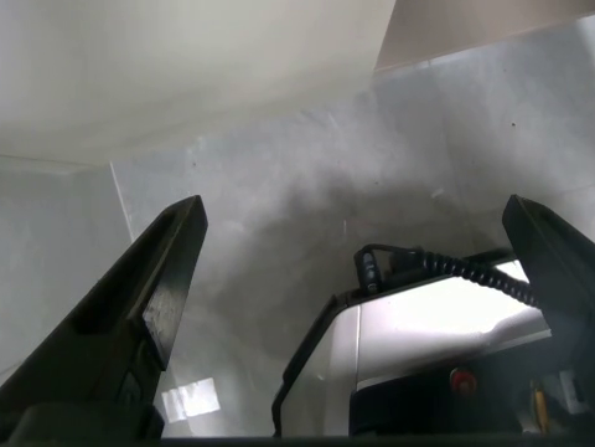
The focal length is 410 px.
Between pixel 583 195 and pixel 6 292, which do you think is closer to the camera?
pixel 6 292

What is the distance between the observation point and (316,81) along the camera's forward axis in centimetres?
43.2

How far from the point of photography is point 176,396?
72.7 centimetres

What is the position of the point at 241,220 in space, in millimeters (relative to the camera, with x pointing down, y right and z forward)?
(-5, -95, 697)

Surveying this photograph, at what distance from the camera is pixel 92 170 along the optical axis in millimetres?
660

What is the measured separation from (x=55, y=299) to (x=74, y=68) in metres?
0.369

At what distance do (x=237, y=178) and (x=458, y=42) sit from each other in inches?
15.55

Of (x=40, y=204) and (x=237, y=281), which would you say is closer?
(x=40, y=204)

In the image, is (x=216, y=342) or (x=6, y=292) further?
(x=216, y=342)

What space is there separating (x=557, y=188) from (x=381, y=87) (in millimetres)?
344

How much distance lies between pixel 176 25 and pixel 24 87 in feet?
0.389

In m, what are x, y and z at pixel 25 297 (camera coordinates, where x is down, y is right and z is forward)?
(0.087, -0.318, 0.488)

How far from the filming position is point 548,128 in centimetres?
64.1

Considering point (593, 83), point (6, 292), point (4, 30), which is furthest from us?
point (593, 83)

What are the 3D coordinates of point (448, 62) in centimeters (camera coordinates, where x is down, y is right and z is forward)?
(-26.7, 25.0, 64.9)

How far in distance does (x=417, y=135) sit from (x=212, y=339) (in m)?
0.501

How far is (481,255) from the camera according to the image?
646mm

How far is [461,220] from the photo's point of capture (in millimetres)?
664

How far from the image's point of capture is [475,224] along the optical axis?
66.2cm

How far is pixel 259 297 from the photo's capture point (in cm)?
70.9

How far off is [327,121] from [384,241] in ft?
0.738

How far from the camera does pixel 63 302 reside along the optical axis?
0.542 metres

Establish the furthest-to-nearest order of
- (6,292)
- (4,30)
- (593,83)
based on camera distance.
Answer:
1. (593,83)
2. (6,292)
3. (4,30)
